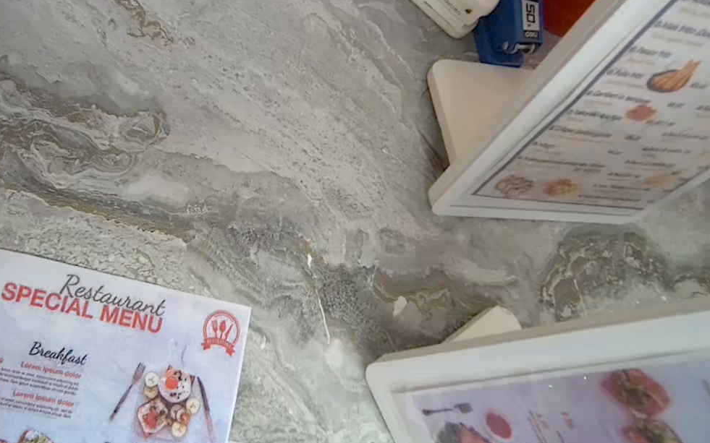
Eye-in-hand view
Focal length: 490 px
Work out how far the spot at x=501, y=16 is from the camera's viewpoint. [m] 0.354 metres
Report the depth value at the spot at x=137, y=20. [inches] 10.9 inches
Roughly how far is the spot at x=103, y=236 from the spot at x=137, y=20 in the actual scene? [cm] 12.8 centimetres
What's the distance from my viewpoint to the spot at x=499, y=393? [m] 0.222 metres
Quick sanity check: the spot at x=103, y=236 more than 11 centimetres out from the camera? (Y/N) Y
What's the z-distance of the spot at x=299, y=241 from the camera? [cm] 28.8 centimetres
